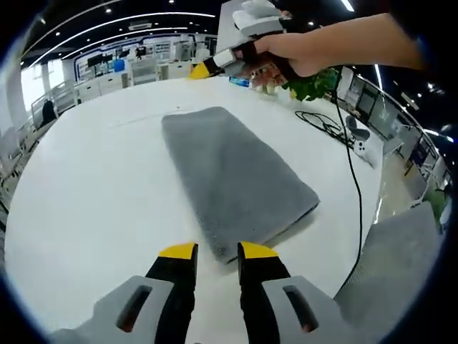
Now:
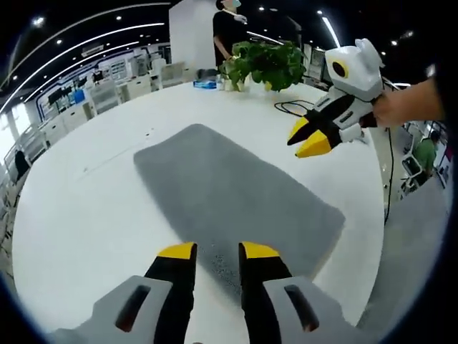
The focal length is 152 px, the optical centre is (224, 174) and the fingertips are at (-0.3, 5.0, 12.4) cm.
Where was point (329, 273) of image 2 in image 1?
[295, 243]
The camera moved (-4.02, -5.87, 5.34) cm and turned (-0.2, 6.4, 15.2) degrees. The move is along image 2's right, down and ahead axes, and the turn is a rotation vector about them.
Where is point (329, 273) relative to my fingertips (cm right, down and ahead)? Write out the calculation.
Same point in image 1: (295, 243)
Lens distortion: too large to triangulate
Estimated depth ≈ 13.1 cm
Right of the camera ≈ 13.7 cm
Down from the camera ≈ 13.0 cm
From the fingertips = (right, down, depth) − fingertips = (13.7, 13.0, 13.1) − (-0.3, 5.0, 12.4) = (14.0, 8.0, 0.7) cm
Is that point where the fingertips would close? no
